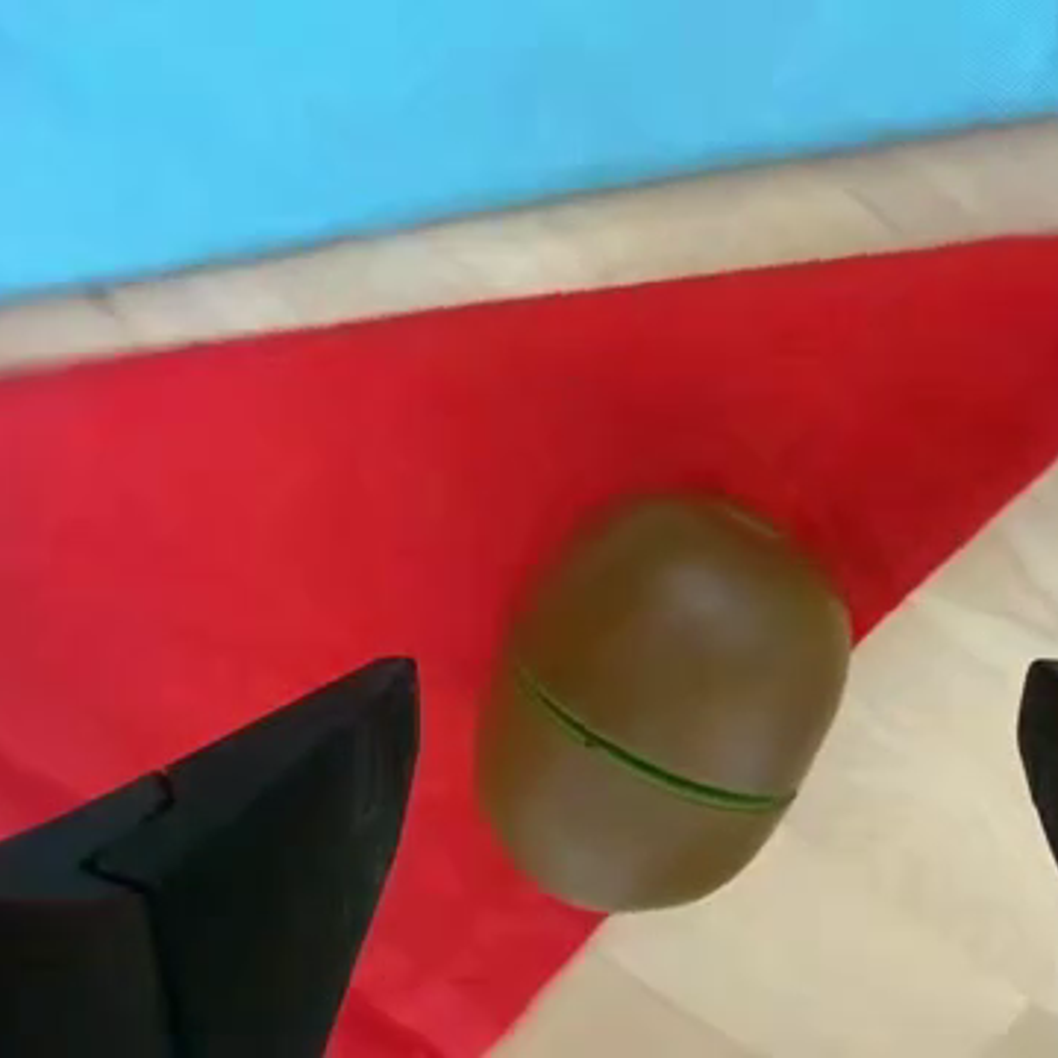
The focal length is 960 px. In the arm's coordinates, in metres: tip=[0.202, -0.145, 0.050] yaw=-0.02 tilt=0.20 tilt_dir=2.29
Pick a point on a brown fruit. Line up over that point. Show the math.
Brown fruit: pixel (662, 700)
Where the gripper would land: (734, 666)
Error right in the image ~ -0.010 m
Error up in the image ~ -0.004 m
Image right, in the arm's axes = (cos(yaw), sin(yaw)) = (cos(-0.02), sin(-0.02)) = (1.000, -0.020)
Image up, in the arm's axes = (-sin(yaw), cos(yaw)) = (0.020, 1.000)
Move = error right * image right + error up * image up = -0.010 * (1.000, -0.020) + (-0.004) * (0.020, 1.000) = (-0.010, -0.004) m
Goal = tip + move = (0.202, -0.145) + (-0.010, -0.004) = (0.192, -0.149) m
Distance to move = sqrt((-0.010)**2 + (-0.004)**2) = 0.011 m
Lined up already (within 0.02 m)? 0.011 < 0.02, so yes
